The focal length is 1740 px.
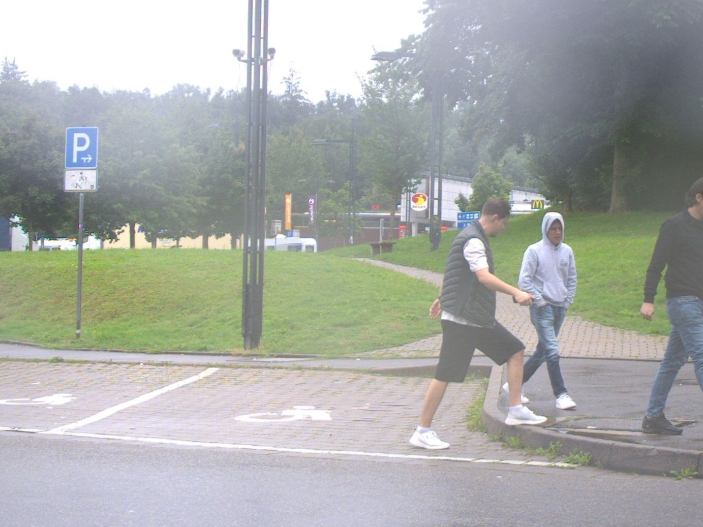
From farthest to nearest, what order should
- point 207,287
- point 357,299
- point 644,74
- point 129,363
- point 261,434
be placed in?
point 644,74 > point 207,287 > point 357,299 > point 129,363 > point 261,434

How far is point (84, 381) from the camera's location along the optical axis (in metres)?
19.8

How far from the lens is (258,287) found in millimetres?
28040

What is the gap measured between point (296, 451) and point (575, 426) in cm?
215

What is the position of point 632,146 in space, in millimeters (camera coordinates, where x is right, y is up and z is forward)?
(7445, 3091, 46069)

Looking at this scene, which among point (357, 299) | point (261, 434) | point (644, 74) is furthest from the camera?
point (644, 74)

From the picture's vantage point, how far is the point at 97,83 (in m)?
25.4

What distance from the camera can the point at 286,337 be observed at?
24430 millimetres

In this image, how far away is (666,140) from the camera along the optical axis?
4588cm

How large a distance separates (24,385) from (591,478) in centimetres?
963

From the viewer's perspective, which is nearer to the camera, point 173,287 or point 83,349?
point 83,349

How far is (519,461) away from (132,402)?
19.1 feet

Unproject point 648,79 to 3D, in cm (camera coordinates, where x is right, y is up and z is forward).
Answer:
(785, 485, 4584)

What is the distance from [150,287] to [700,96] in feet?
72.9

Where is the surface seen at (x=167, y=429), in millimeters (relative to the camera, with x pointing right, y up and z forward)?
(-1574, -1413, 14984)

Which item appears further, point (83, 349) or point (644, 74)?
point (644, 74)

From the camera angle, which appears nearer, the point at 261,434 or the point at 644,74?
the point at 261,434

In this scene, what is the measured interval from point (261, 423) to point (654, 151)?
3193 centimetres

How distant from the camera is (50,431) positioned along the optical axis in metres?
15.0

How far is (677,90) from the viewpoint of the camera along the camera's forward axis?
45.4 meters

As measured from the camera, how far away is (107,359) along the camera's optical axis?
2236 cm

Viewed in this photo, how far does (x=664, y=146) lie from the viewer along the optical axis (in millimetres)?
49265

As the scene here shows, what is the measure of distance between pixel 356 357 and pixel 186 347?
2.91m
